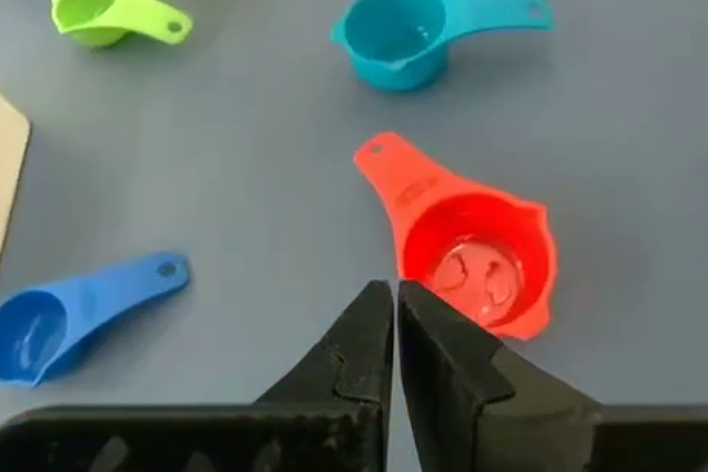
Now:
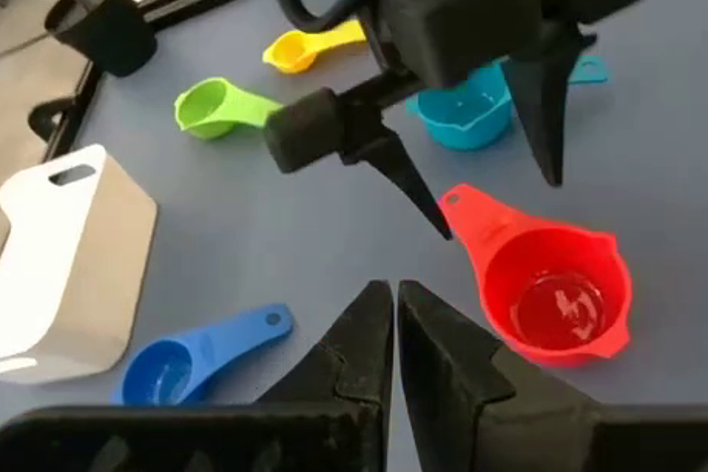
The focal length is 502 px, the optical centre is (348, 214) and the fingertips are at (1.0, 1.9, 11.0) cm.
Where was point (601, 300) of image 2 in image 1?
[523, 274]
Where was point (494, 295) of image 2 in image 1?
[412, 257]
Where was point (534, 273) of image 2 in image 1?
[456, 238]
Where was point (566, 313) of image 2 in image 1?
[484, 284]
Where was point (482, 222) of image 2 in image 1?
[406, 178]
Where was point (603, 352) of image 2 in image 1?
[523, 334]
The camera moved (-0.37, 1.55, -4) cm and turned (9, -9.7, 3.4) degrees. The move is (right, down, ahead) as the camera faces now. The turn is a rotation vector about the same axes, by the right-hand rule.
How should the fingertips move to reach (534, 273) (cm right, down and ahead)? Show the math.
In image 1: (456, 238)
Lens distortion: small
With the camera's turn undone = (456, 238) rotated by (-9, 9.7, -3.4) degrees = (556, 312)
Parallax in y = 312 − 273 = 39 px
Pixels from centre = 312 − 214 = 98 px
Depth = (focal length × move down − pixels from centre × move ahead) ÷ parallax = (502 × 1.55 − 98 × (-4)) ÷ 39 = (778.1 − (-392)) ÷ 39 = 1170.1 ÷ 39 = 30.0 cm
Right of the camera = (x − centre x) × depth ÷ focal length = (534 − 348) × 30.0 ÷ 502 = 11.1 cm
Down from the camera = (y − centre y) × depth ÷ focal length = (273 − 214) × 30.0 ÷ 502 = 3.5 cm
Offset = (right, down, depth) − fingertips = (11.1, 3.5, 30.0) − (1.0, 1.9, 11.0) = (10.1, 1.6, 19.0) cm
Between the fingers? no
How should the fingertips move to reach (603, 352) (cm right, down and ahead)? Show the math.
In image 1: (523, 334)
Lens distortion: small
With the camera's turn undone = (523, 334) rotated by (-9, 9.7, -3.4) degrees = (649, 420)
Parallax in y = 420 − 352 = 68 px
Pixels from centre = 420 − 214 = 206 px
Depth = (focal length × move down − pixels from centre × move ahead) ÷ parallax = (502 × 1.55 − 206 × (-4)) ÷ 68 = (778.1 − (-824)) ÷ 68 = 1602.1 ÷ 68 = 23.6 cm
Right of the camera ≈ 12.2 cm
Down from the camera ≈ 6.5 cm
Offset = (right, down, depth) − fingertips = (12.2, 6.5, 23.6) − (1.0, 1.9, 11.0) = (11.2, 4.6, 12.6) cm
Between the fingers? no
